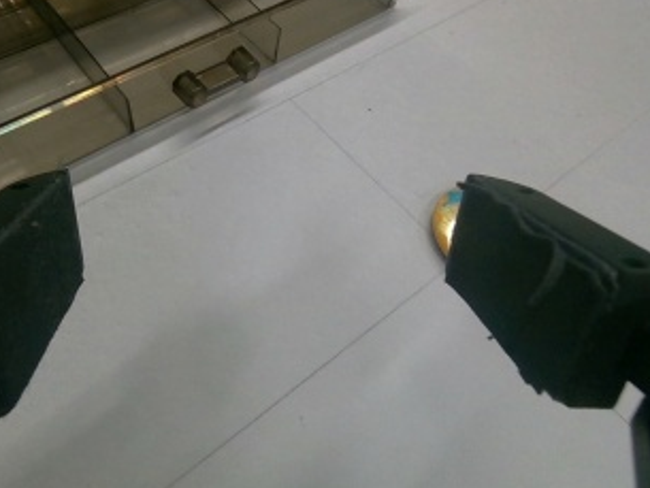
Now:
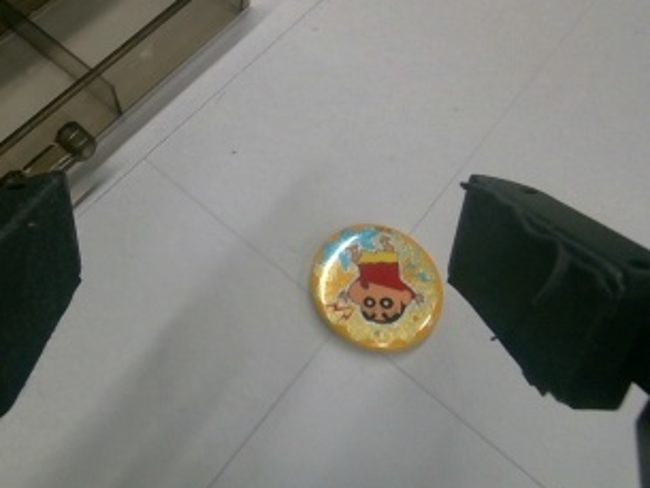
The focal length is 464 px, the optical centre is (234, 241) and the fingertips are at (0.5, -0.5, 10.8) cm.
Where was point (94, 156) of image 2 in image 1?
[248, 88]
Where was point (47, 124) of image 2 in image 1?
[223, 42]
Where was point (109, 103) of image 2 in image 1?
[271, 46]
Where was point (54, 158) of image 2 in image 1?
[223, 75]
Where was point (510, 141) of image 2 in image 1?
[631, 150]
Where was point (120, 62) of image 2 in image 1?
[286, 12]
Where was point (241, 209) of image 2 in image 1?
[372, 154]
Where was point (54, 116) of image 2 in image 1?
[229, 36]
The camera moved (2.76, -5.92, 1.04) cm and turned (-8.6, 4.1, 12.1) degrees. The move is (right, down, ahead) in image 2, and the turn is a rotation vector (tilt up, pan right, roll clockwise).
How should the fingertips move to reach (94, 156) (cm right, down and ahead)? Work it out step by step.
Match in image 1: (248, 88)
Lens distortion: small
Without the rotation = (248, 88) rotated by (8.6, -4.1, -12.1) degrees = (173, 10)
Shift in y = 10 - 156 = -146 px
Pixels from centre = 10 - 241 = -231 px
Depth = (focal length · move down - pixels from centre · move ahead) / shift = (464 · (-5.92) - (-231) · 1.04) / (-146) = (-2746.88 - (-240.24)) / (-146) = -2506.64 / (-146) = 17.2 cm
Right of the camera = (x - centre x) · depth / focal length = (94 - 234) · 17.2 / 464 = -5.2 cm
Down from the camera = (y - centre y) · depth / focal length = (156 - 241) · 17.2 / 464 = -3.2 cm
Offset = (right, down, depth) - fingertips = (-5.2, -3.2, 17.2) - (0.5, -0.5, 10.8) = (-5.7, -2.7, 6.4) cm
Is that point where the fingertips would close? no
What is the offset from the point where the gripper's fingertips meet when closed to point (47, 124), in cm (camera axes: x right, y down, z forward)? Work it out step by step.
Match in image 1: (223, 42)
Lens distortion: small
Without the rotation = (223, 42) rotated by (8.6, -4.1, -12.1) degrees = (135, -37)
Shift in y = -37 - 124 = -161 px
Pixels from centre = -37 - 241 = -278 px
Depth = (focal length · move down - pixels from centre · move ahead) / shift = (464 · (-5.92) - (-278) · 1.04) / (-161) = (-2746.88 - (-289.12)) / (-161) = -2457.76 / (-161) = 15.3 cm
Right of the camera = (x - centre x) · depth / focal length = (47 - 234) · 15.3 / 464 = -6.2 cm
Down from the camera = (y - centre y) · depth / focal length = (124 - 241) · 15.3 / 464 = -3.9 cm
Offset = (right, down, depth) - fingertips = (-6.2, -3.9, 15.3) - (0.5, -0.5, 10.8) = (-6.7, -3.4, 4.5) cm
Is that point where the fingertips would close? no
